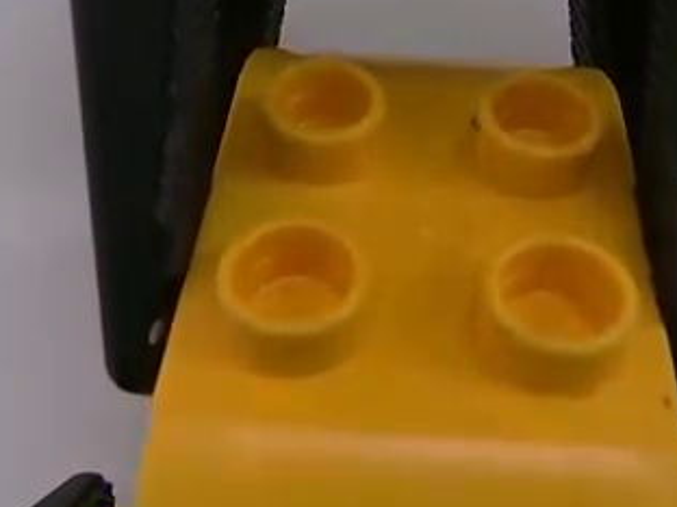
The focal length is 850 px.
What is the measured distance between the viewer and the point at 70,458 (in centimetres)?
11.1

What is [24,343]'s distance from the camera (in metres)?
0.122

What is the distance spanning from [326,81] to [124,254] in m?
0.021

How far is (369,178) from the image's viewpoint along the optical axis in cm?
6.5

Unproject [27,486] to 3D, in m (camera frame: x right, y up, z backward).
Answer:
(-0.039, -0.029, -0.109)

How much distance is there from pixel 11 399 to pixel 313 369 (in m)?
0.076

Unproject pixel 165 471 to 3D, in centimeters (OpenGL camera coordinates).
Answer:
(-1.0, -1.3, -5.3)

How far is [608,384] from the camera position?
5.4 centimetres

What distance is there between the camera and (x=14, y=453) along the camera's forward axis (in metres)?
0.112

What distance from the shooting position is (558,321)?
0.183ft

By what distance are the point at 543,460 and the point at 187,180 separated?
31 millimetres

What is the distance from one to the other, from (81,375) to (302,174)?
2.66 inches

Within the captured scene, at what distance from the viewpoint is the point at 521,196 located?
0.064 metres

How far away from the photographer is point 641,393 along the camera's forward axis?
0.054 meters

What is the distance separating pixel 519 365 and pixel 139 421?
7.3 centimetres

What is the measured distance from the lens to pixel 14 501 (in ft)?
0.353

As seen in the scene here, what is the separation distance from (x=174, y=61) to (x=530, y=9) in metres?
0.132

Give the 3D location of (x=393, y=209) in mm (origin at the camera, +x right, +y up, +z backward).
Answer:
(4, 3, -63)
